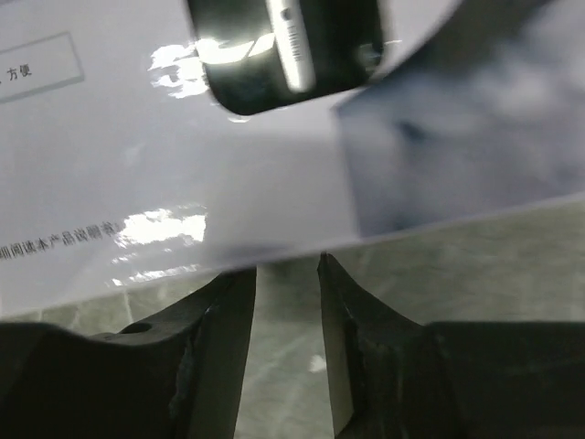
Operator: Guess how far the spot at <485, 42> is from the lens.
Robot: Approximately 0.082 m
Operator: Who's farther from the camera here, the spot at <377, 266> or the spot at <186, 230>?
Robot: The spot at <377, 266>
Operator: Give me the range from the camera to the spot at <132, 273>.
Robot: Approximately 0.100 m
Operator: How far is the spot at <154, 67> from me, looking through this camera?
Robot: Approximately 0.087 m
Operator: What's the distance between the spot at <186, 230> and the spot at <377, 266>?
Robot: Approximately 0.093 m
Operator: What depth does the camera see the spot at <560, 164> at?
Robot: Approximately 0.088 m
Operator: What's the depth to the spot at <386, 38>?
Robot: Approximately 0.083 m
